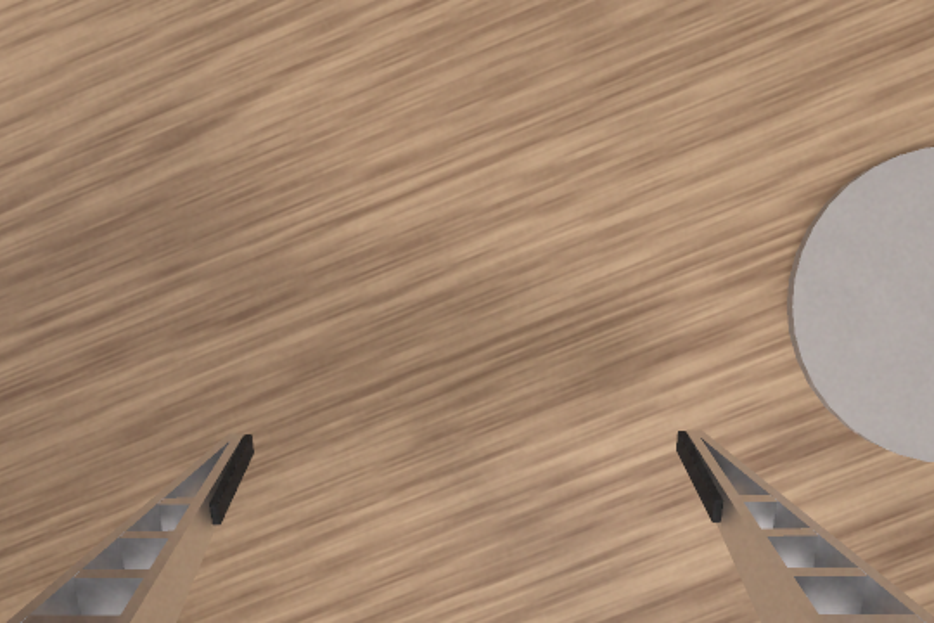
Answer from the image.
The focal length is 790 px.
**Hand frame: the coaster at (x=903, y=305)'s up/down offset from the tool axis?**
1.2 centimetres up

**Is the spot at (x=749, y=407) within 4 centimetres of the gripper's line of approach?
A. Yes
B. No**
B. No

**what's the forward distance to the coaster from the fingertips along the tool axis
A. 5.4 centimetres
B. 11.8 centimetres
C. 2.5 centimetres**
A. 5.4 centimetres

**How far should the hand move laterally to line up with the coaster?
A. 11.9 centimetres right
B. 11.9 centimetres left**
A. 11.9 centimetres right

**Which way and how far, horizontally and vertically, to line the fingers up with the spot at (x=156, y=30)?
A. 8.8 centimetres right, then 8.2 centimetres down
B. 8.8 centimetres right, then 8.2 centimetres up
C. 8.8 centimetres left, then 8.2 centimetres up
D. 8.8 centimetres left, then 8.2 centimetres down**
C. 8.8 centimetres left, then 8.2 centimetres up

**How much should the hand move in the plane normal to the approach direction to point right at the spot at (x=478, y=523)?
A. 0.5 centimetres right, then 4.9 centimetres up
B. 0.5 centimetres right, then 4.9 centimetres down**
B. 0.5 centimetres right, then 4.9 centimetres down

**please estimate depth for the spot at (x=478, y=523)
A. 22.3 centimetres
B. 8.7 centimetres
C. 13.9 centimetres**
A. 22.3 centimetres

